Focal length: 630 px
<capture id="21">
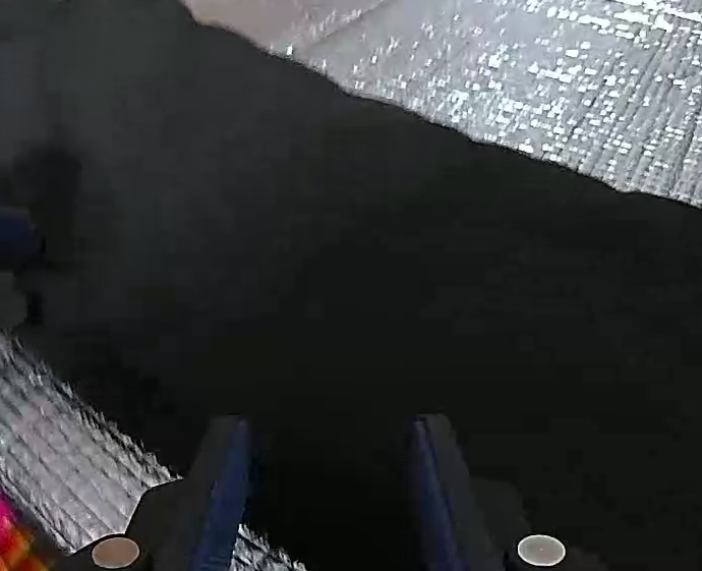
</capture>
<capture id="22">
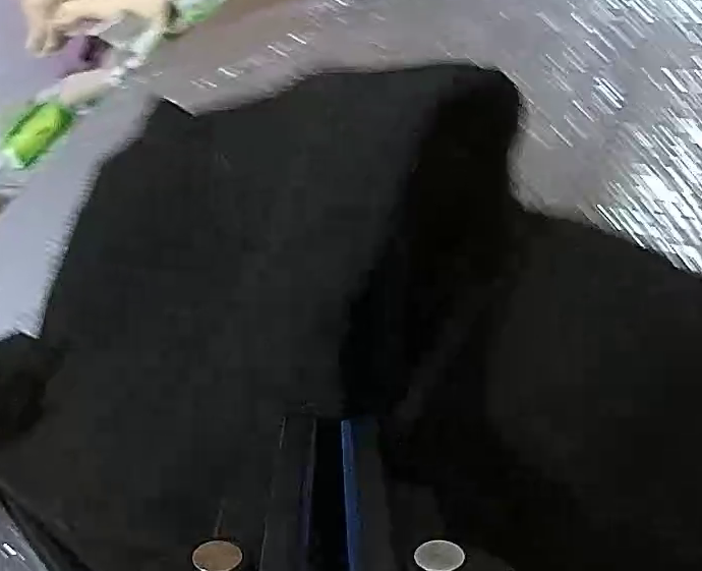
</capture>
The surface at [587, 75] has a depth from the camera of 230 mm.
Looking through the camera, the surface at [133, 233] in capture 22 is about 250 mm away.
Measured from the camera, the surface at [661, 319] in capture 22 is 147 mm away.
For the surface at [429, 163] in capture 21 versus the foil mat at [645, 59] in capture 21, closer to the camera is the surface at [429, 163] in capture 21.
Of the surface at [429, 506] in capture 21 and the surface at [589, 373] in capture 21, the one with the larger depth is the surface at [589, 373] in capture 21.
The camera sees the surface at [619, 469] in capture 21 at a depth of 128 mm.
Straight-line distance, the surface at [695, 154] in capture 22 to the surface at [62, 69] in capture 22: 1080 mm.
